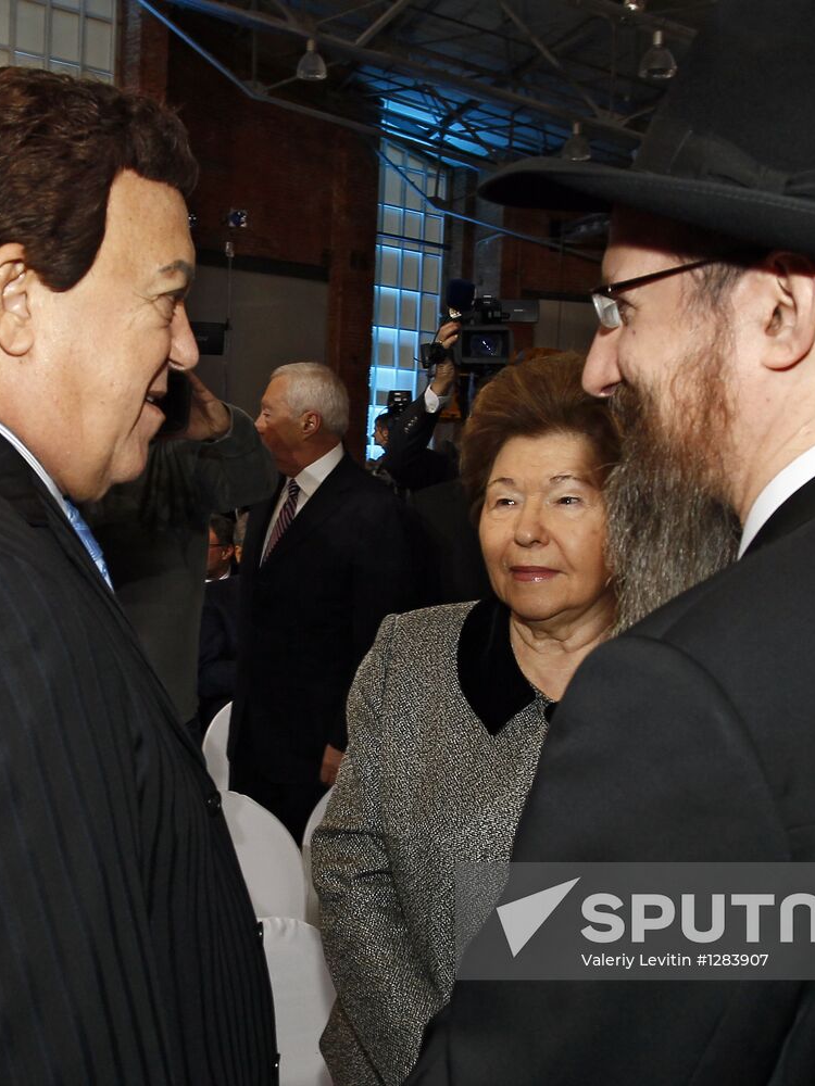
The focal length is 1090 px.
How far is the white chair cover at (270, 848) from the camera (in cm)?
276.8
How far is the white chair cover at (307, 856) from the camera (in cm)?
283.6
